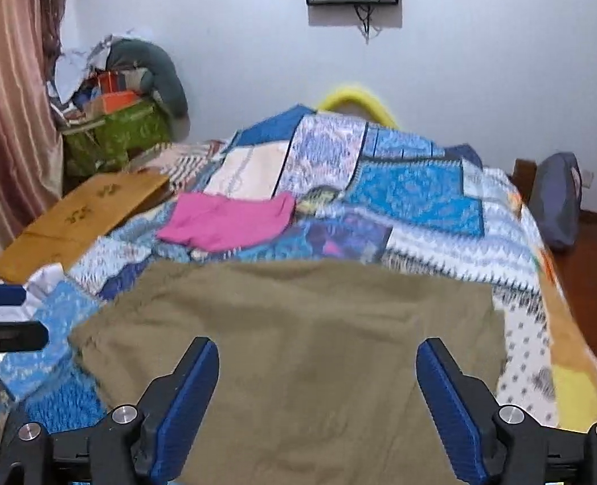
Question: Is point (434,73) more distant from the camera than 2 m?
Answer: No.

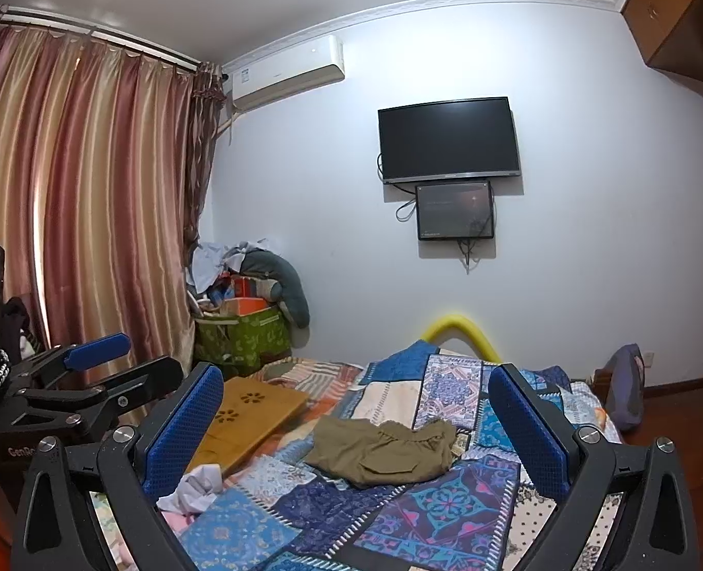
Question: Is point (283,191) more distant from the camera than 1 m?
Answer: Yes.

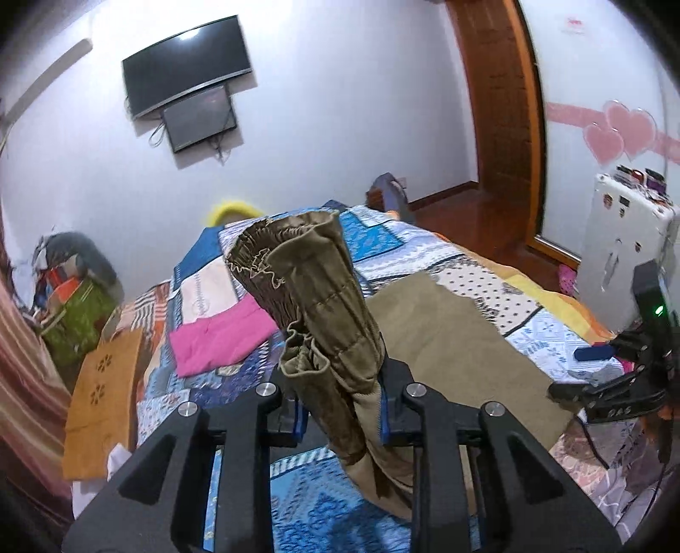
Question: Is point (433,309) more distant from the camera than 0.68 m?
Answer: No.

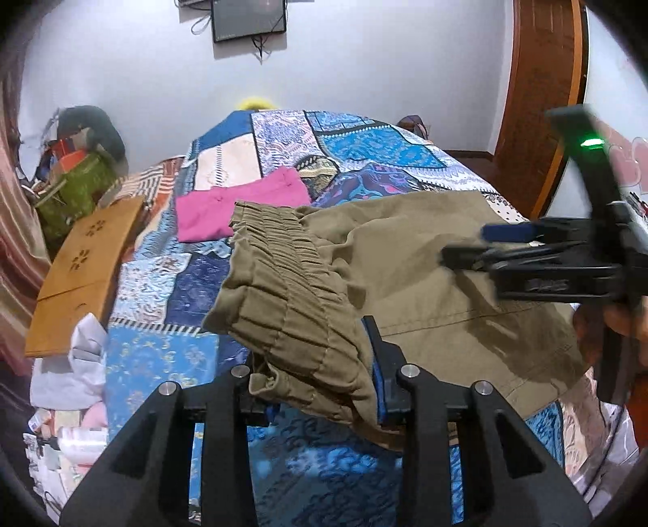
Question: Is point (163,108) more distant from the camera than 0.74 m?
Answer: Yes.

